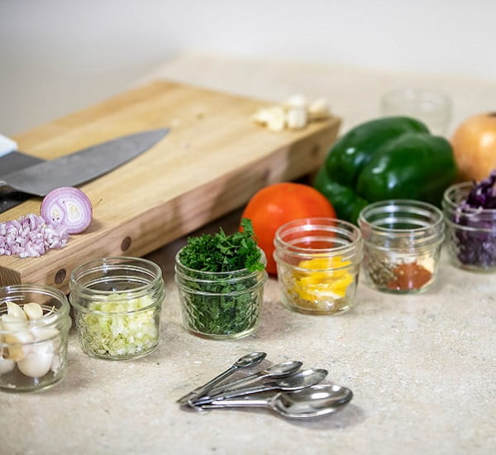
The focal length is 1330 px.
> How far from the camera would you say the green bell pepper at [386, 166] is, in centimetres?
115.0 centimetres
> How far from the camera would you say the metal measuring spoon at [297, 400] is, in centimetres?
90.8 centimetres
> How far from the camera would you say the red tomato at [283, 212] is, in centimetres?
109.5 centimetres
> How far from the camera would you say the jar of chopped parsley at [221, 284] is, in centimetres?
98.3 centimetres
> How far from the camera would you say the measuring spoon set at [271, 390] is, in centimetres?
93.0 centimetres
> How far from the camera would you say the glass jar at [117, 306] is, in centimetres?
95.9 centimetres
